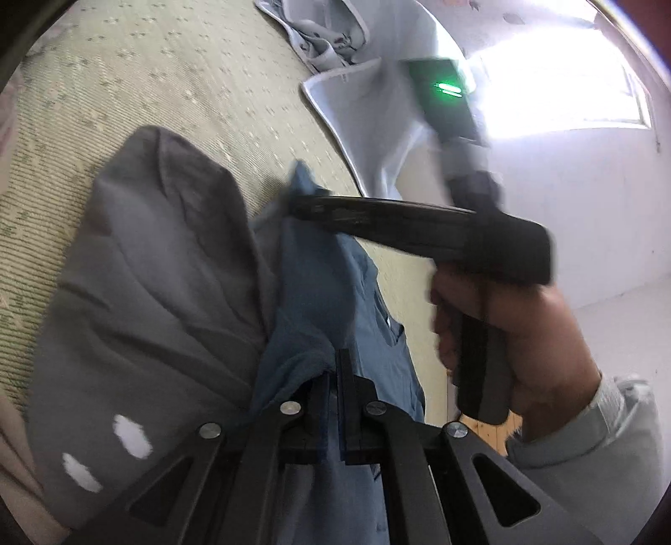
The distance from the camera to pixel (162, 377) is 9 centimetres.
The z-distance from the camera to pixel (277, 318) is 15 centimetres.
The z-distance from the camera to pixel (179, 319) is 11 centimetres.
Looking at pixel (323, 78) and pixel (211, 402), the one further back is pixel (323, 78).
In camera coordinates, pixel (307, 131) has a depth of 38 centimetres.
In camera coordinates, pixel (229, 135) has a depth of 22 centimetres.
Pixel (179, 319) and pixel (323, 78) are 59 centimetres apart.
